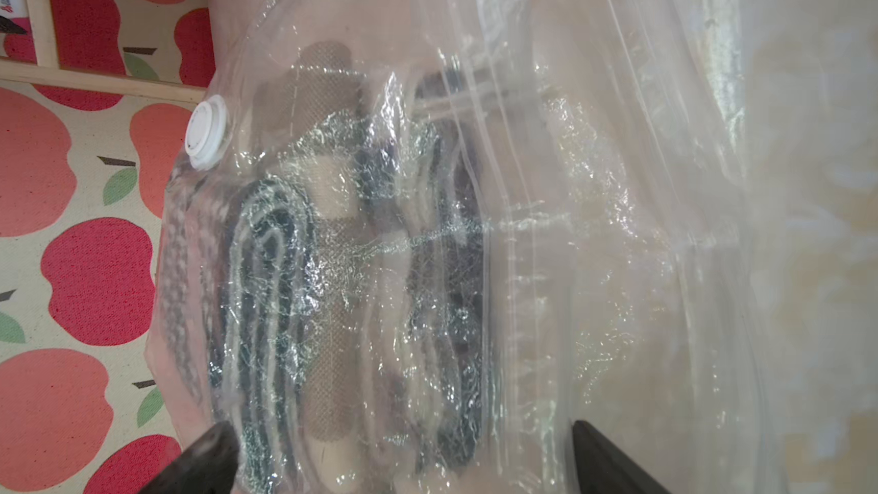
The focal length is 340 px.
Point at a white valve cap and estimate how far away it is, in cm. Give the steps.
Pixel: (208, 133)
Endpoints: (205, 169), (207, 98)
Size in pixels = √((207 − 205)² + (169 − 98)²) = 71 px
True size ≈ 4.5 cm
Distance from the camera = focal length × true size ÷ size in pixels = 340 × 4.5 ÷ 71 = 21.5 cm
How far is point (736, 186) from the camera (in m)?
0.143
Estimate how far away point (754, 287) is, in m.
0.143
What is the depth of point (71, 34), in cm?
49.5
